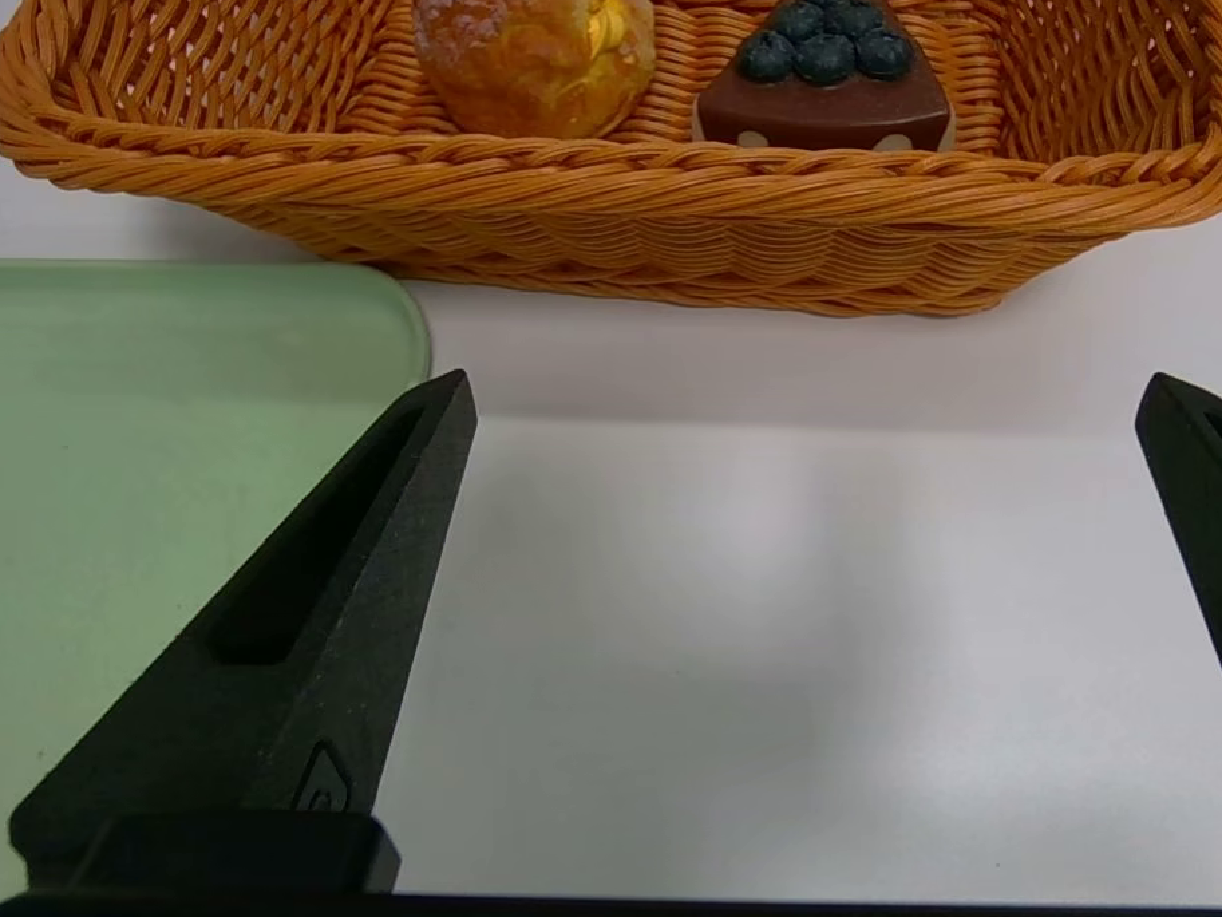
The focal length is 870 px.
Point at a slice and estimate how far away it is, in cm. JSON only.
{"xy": [825, 85], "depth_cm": 23.4}
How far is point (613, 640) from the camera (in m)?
0.23
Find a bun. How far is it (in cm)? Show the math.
Position in the image: (534, 22)
Edges: (415, 45), (653, 45)
Span in the image = 653 - 415 = 238 px
Physical span ≈ 7.2 cm
Distance from the camera = focal length * physical span / span in the image = 870 * 7.2 / 238 = 26.3 cm
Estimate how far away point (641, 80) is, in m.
0.28
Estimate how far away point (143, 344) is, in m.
0.27
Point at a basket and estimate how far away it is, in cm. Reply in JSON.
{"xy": [206, 78], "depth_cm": 25.0}
